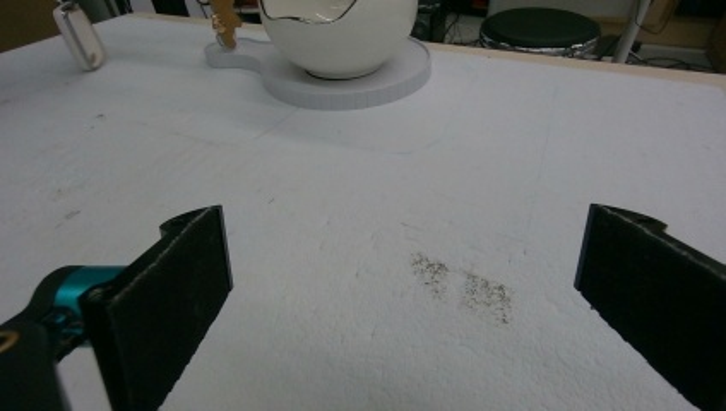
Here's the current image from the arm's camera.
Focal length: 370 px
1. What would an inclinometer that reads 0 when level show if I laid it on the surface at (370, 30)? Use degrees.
~80 degrees
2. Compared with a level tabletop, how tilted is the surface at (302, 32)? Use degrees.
~82 degrees
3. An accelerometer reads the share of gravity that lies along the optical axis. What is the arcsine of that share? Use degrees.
~42 degrees
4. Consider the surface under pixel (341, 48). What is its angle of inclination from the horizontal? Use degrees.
~68 degrees
